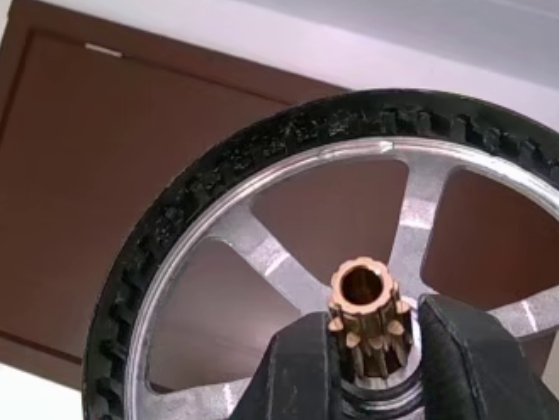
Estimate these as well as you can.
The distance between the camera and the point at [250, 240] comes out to twelve centimetres.
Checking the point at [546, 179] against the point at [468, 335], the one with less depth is the point at [468, 335].
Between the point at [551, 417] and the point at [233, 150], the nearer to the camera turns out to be the point at [551, 417].
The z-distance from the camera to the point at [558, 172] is eleven centimetres.
